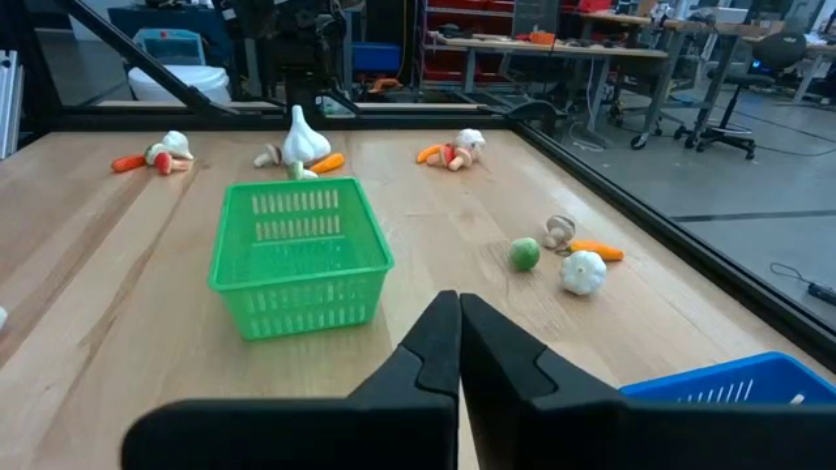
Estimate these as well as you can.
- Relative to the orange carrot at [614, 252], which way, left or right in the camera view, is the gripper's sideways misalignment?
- left
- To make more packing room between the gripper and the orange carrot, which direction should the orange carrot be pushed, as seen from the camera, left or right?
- right
